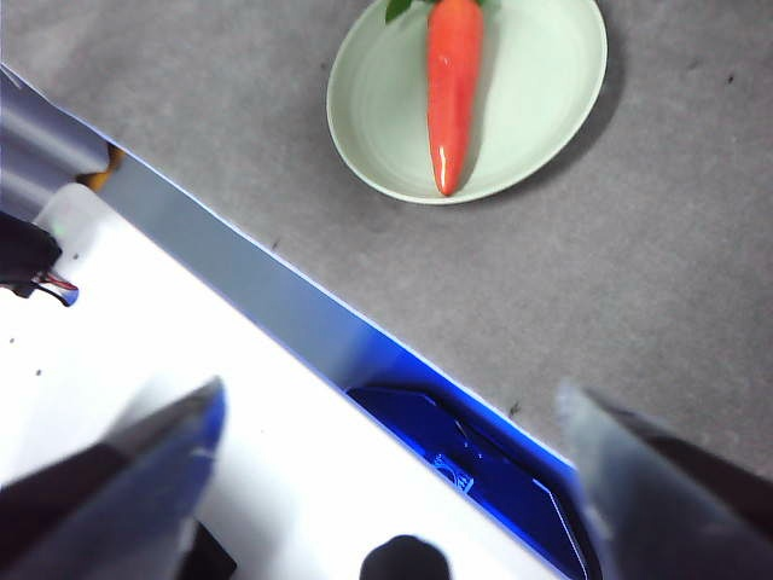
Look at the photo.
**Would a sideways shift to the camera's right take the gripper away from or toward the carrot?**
toward

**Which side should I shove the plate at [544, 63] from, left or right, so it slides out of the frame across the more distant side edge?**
right

